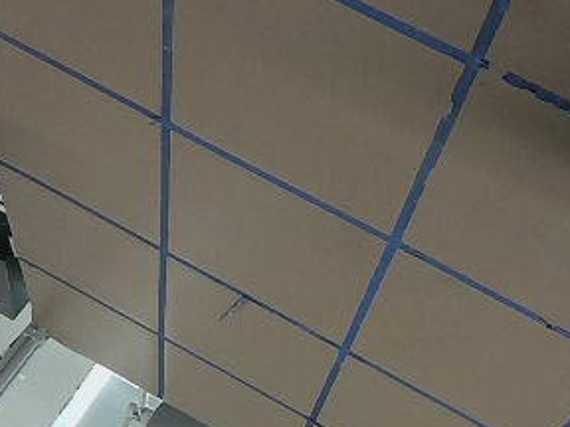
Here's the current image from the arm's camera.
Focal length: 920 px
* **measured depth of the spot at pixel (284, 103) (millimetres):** 764
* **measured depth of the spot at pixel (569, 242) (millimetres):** 715
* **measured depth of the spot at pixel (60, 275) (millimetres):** 1282
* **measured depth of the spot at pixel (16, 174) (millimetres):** 1112
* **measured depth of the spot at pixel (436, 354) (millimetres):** 943
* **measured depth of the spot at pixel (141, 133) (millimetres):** 907
